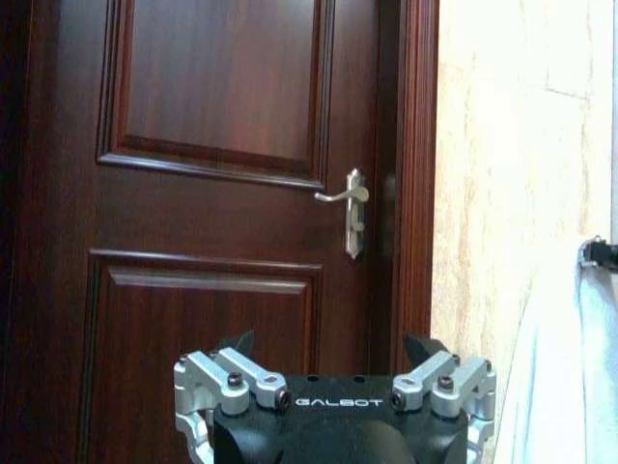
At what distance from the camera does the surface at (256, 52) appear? Roughly 681 mm.
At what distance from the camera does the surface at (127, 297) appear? Roughly 600 mm.
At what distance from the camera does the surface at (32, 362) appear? Roughly 562 mm.
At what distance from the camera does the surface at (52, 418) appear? Roughly 565 mm.
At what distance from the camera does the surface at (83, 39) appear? Roughly 608 mm.
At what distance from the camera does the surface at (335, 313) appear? Roughly 685 mm.
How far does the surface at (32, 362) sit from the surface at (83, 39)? Roughly 463 mm.
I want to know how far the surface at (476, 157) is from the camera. Roughly 662 mm.
